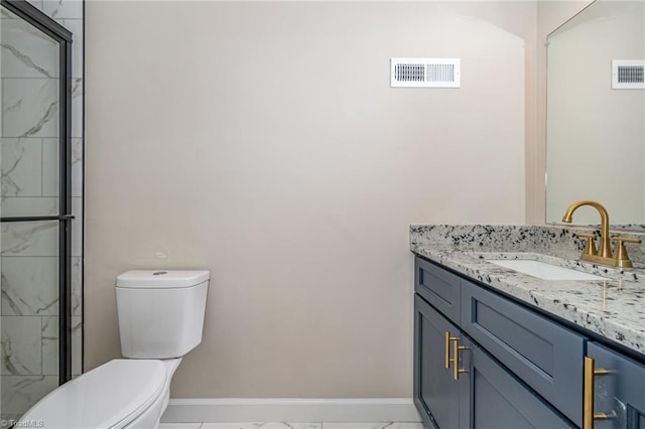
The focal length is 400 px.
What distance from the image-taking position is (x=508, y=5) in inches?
76.0

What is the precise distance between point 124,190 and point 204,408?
1.09 meters

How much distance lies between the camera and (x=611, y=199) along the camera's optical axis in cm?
145

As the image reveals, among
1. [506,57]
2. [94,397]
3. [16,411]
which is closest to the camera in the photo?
[94,397]

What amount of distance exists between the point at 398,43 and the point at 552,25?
2.25 ft

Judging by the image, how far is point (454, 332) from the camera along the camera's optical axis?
1375mm

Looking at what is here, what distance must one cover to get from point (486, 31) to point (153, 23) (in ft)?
5.17

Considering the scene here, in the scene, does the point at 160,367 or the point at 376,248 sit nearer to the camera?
the point at 160,367

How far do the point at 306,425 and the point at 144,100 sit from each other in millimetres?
1701

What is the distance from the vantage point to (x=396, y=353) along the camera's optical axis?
1.93 meters

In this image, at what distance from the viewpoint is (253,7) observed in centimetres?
189

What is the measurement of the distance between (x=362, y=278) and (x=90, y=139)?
4.71 ft

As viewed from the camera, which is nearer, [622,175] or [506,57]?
[622,175]

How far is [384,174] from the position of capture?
1915mm

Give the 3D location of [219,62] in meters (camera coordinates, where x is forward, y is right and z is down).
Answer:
(1.89, -0.49, -0.71)

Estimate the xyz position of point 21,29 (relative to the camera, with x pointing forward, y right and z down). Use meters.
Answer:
(1.57, -1.18, -0.72)

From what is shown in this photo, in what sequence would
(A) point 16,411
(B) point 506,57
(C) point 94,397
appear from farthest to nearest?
(B) point 506,57 → (A) point 16,411 → (C) point 94,397

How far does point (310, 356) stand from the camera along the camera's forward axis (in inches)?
75.8

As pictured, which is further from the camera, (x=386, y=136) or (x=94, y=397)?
(x=386, y=136)

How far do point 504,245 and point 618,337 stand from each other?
4.36ft

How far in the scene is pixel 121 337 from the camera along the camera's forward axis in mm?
1722

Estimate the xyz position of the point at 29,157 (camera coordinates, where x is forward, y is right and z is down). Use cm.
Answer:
(165, -120, -23)

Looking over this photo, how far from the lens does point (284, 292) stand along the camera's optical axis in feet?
6.30
